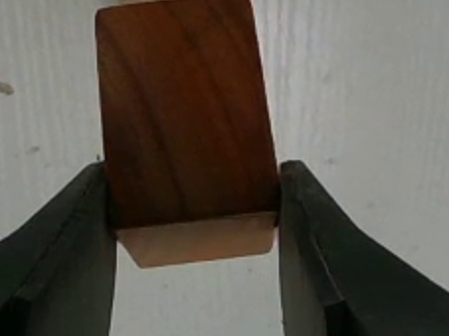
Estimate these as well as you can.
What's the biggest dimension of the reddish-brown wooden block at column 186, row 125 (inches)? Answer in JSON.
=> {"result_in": 2.0}
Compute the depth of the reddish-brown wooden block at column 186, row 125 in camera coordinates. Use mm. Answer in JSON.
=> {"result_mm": 144}
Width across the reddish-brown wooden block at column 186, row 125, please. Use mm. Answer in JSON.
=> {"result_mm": 30}
